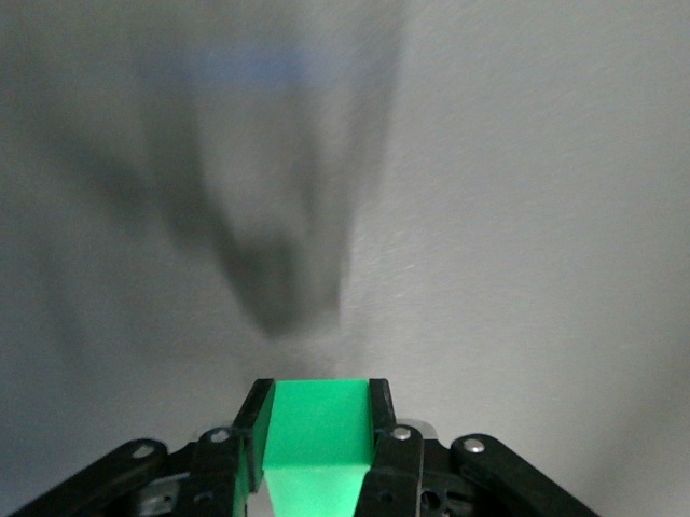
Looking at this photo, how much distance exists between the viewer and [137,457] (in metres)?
0.107

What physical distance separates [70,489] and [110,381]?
0.112 m

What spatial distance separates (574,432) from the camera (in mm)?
259

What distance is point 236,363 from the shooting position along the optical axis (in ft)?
0.657

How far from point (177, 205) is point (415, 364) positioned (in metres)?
0.136

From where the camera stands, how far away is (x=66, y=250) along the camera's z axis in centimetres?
16.1

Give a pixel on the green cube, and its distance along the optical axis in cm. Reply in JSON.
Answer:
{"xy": [315, 436], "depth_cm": 13.3}

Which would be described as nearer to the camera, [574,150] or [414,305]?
[574,150]

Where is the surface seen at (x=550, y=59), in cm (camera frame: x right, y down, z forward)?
(7.0, -7.0, 14.3)

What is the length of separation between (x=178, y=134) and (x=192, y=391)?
127 mm

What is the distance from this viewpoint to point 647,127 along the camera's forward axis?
0.159m

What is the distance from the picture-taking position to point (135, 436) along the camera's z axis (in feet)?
0.718

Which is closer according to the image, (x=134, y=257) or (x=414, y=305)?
(x=134, y=257)

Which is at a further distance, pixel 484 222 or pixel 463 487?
pixel 484 222

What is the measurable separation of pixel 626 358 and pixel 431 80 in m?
0.190

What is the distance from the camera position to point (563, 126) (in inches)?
6.14

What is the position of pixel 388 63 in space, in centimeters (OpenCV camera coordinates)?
(1.3, -6.7, 13.8)

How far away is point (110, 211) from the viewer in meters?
0.154
